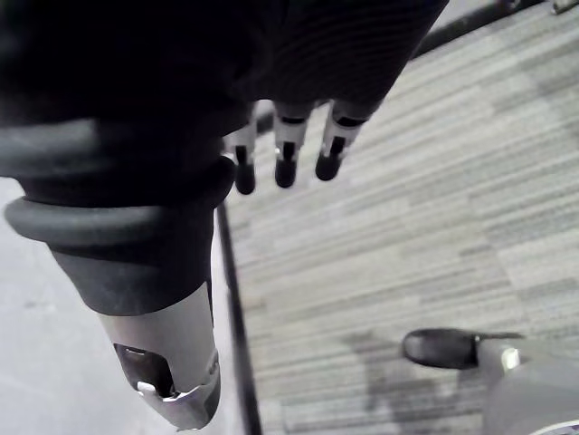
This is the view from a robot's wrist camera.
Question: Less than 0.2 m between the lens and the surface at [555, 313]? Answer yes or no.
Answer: No

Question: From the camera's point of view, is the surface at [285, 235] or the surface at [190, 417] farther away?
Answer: surface at [285, 235]

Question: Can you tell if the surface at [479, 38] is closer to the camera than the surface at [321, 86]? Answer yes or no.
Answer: No

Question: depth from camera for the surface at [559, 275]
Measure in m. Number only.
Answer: 0.437

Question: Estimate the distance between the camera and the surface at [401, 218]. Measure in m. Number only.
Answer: 0.577

